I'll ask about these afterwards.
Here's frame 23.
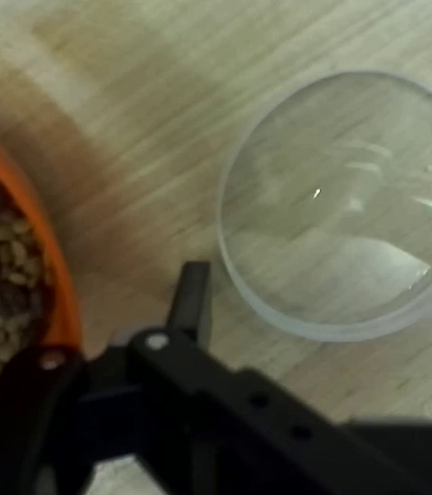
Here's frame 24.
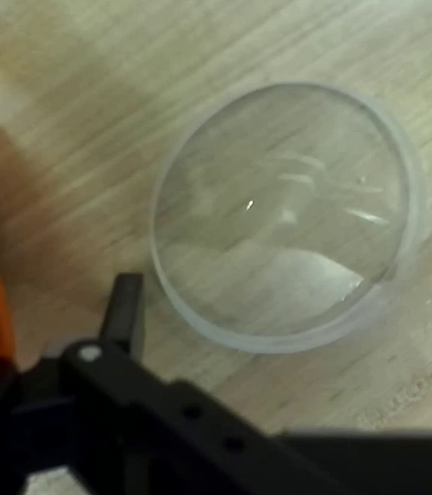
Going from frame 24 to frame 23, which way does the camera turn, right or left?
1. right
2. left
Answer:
2
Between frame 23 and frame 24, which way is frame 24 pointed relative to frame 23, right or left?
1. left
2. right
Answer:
2
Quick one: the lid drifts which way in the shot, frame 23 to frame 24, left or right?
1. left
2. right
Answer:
1
